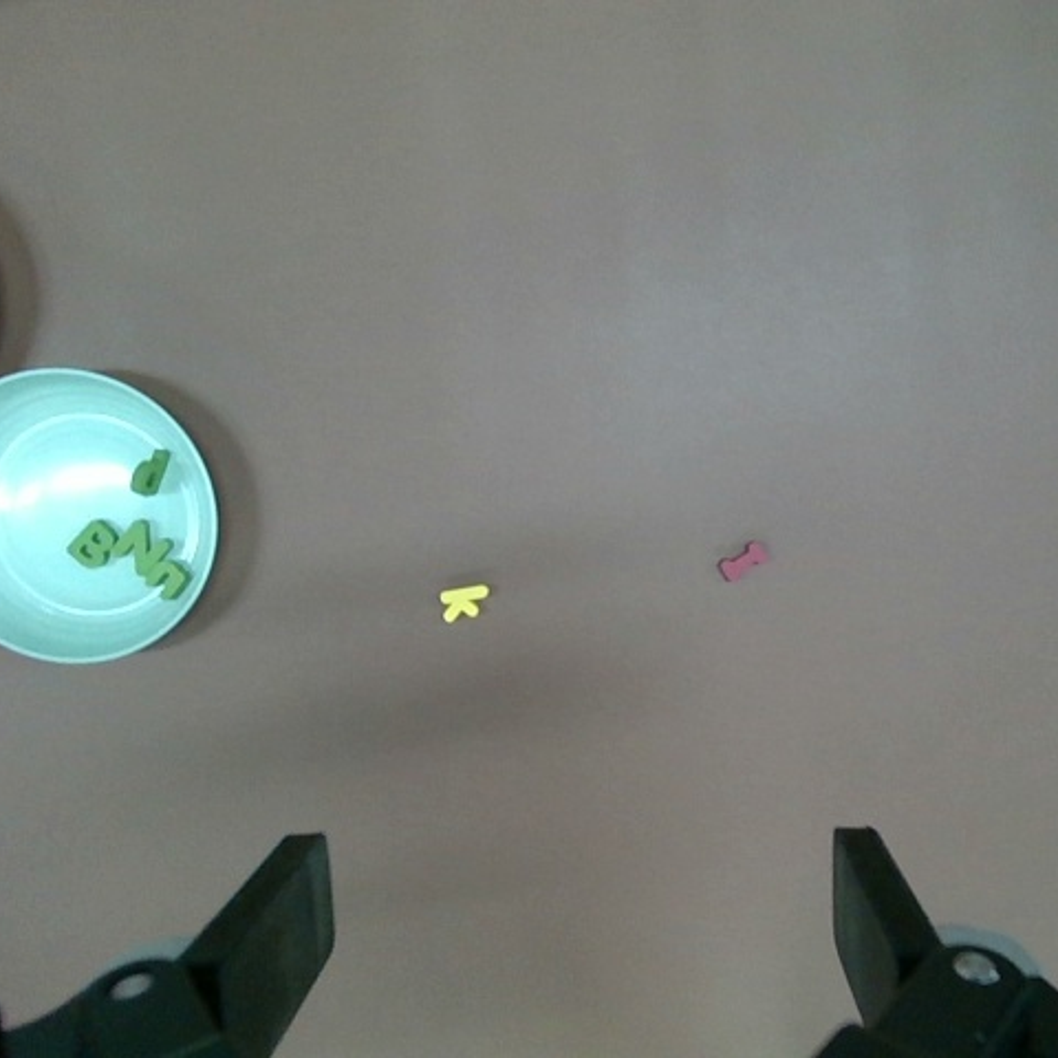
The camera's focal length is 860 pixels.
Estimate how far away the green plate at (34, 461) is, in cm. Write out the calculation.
Actual span ~ 19.7 cm
Edges: (73, 371), (73, 662)
Span in the image = 662 - 371 = 291 px
Depth = focal length * actual span / span in the image = 860 * 19.7 / 291 = 58.2 cm
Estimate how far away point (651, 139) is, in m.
0.577
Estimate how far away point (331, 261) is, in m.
0.579
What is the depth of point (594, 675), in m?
0.619
